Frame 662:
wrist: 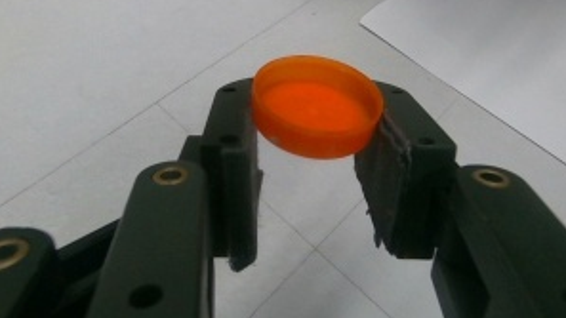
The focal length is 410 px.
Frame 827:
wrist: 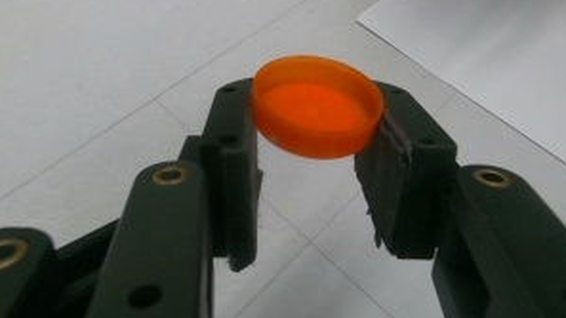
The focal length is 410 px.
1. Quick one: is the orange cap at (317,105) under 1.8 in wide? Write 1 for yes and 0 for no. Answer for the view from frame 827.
1
